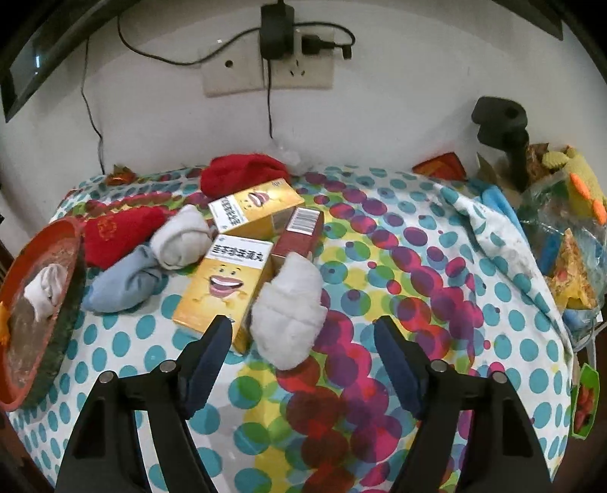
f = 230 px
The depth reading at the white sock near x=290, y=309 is 135 mm.
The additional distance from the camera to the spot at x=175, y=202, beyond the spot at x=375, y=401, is 144 mm.
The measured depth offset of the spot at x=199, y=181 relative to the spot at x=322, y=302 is 121 mm.
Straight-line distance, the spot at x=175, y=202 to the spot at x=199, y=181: 51 mm.
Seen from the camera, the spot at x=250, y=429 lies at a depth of 119 mm.
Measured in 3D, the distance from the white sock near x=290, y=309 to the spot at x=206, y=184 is 186 mm.
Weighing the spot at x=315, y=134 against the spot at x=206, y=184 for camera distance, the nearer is the spot at x=206, y=184.
